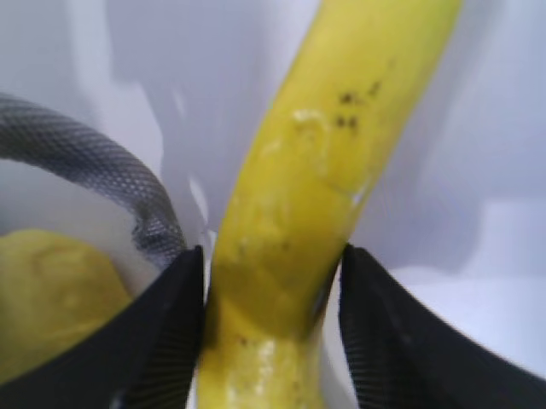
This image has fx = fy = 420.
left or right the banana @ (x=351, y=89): Right
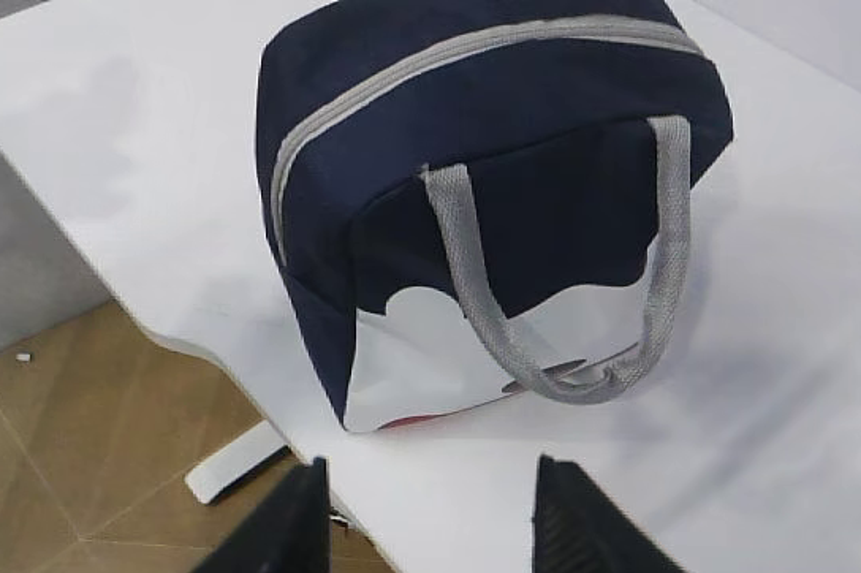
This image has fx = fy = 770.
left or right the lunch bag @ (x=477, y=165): Right
